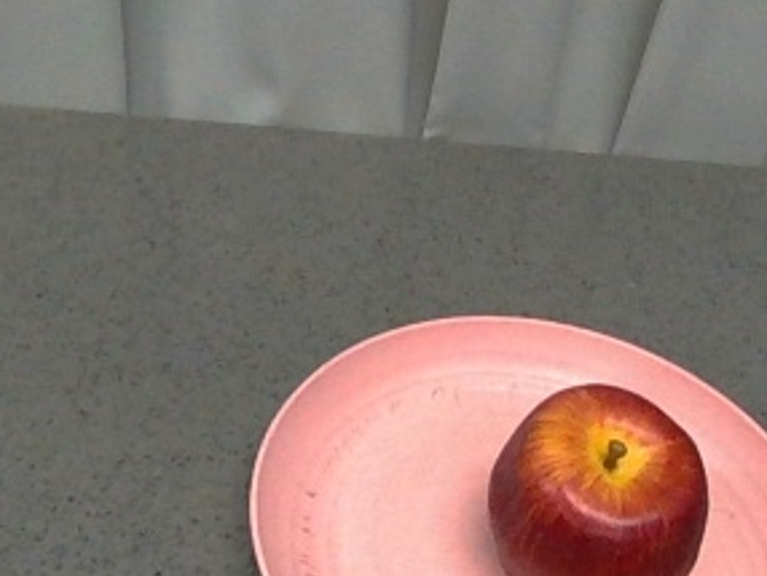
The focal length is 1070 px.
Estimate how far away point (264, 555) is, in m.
0.393
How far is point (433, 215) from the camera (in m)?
0.648
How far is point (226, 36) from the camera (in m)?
0.705
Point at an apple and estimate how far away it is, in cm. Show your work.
Position in the image: (599, 488)
Edge pixels: (508, 444), (691, 566)
Size in pixels = sqrt((691 - 508)^2 + (566 - 444)^2) = 220 px
Actual size ≈ 7.4 cm
Distance = focal length * actual size / size in pixels = 1070 * 7.4 / 220 = 36.0 cm
